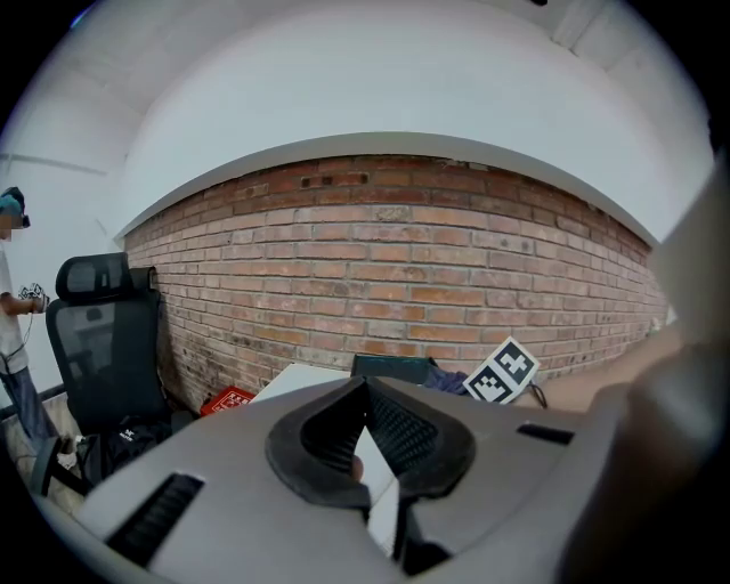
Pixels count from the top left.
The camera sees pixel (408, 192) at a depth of 46.6cm.
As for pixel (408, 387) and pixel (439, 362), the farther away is pixel (439, 362).
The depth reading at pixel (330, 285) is 53.0cm.
